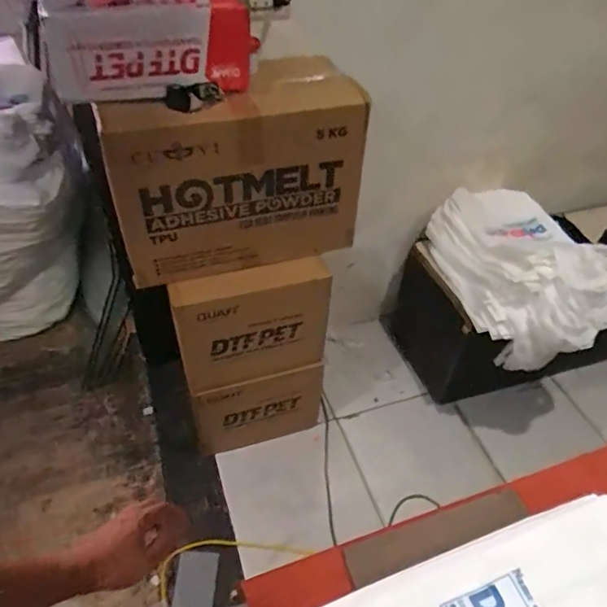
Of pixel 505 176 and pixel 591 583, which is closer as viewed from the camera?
pixel 591 583

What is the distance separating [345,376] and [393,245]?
478mm

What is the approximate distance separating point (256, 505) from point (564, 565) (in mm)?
1054

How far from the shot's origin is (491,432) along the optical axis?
1.656 m

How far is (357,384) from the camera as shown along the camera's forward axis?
5.668 ft

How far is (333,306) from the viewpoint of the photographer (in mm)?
1937

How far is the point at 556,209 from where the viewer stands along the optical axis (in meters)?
1.886

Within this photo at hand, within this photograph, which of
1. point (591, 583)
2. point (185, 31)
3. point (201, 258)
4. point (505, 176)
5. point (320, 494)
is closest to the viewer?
point (591, 583)

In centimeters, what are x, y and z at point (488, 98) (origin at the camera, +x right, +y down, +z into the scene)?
(54.3, -60.1, 148.2)

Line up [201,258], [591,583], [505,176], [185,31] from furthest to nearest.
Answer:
[505,176], [201,258], [185,31], [591,583]

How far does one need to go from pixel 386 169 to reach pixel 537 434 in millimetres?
988

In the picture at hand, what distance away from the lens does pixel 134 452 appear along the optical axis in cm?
161.7

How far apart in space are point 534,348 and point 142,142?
110.0 centimetres

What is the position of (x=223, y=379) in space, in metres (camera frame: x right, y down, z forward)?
(-0.210, 0.199, 1.320)

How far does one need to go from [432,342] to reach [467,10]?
3.250ft

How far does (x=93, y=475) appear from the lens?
1.558 m

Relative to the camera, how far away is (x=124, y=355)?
1655 millimetres

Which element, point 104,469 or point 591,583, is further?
point 104,469

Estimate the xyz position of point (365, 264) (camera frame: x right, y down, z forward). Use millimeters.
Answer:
(217, -138, 1763)

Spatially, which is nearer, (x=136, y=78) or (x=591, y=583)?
(x=591, y=583)

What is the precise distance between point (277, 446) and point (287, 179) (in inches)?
34.22

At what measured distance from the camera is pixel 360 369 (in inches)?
70.06

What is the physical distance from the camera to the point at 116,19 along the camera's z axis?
82.0cm
